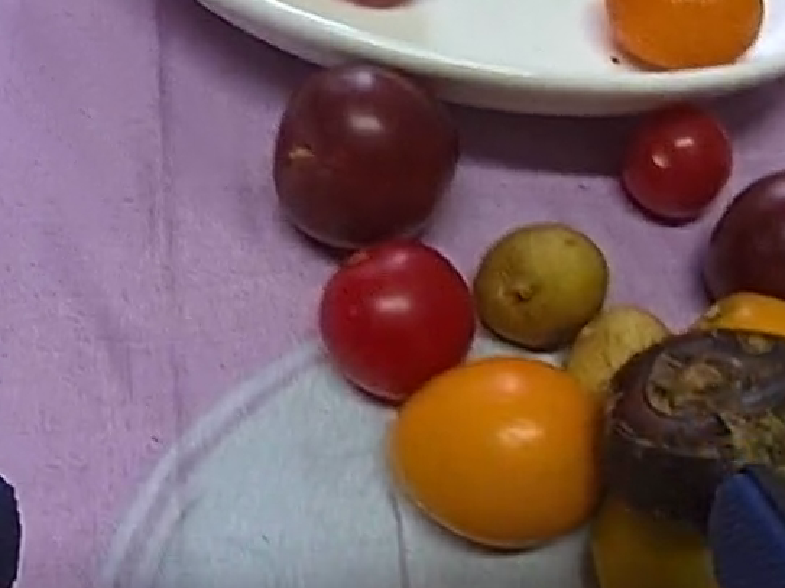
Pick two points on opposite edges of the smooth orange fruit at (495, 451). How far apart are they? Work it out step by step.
Real size ≈ 3.5 cm
Opposite edges: (495, 357), (495, 549)
Apparent size = 549 - 357 = 192 px
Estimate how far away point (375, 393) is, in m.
0.170
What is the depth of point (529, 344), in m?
0.181
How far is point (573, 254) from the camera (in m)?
0.178
